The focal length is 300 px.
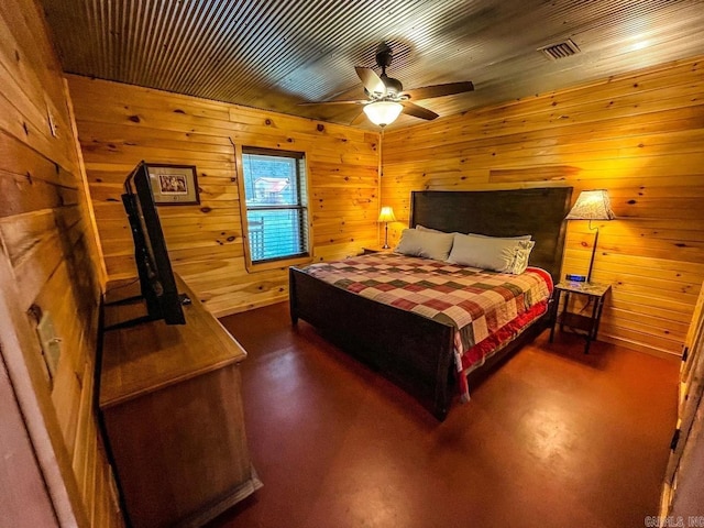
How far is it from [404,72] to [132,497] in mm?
3043

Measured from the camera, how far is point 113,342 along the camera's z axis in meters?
1.34

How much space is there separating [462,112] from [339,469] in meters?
3.77

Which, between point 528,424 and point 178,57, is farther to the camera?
point 178,57

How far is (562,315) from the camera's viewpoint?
2941 mm

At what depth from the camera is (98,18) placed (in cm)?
170

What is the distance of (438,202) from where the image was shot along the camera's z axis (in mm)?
3863

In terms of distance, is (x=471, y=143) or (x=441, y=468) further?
(x=471, y=143)

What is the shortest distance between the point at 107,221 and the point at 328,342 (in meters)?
2.30

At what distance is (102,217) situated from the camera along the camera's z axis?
104 inches

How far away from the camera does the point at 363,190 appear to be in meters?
4.53

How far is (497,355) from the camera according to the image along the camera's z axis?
2.31 metres

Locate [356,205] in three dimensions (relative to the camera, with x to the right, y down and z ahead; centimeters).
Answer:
(8, -89, 448)

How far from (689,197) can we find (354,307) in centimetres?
274

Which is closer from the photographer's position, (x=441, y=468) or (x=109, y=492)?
(x=109, y=492)

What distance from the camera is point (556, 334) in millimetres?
2967

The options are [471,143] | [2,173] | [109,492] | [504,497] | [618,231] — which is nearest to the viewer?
[2,173]

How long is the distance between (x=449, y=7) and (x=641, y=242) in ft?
8.14

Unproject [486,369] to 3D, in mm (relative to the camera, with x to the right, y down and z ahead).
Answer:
(1030, 803, 2260)

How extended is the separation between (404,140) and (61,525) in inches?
179

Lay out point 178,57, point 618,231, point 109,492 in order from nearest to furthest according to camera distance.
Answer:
point 109,492 → point 178,57 → point 618,231

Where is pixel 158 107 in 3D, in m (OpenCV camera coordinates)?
(-1.82, -1.47, 2.78)

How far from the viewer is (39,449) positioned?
481 mm
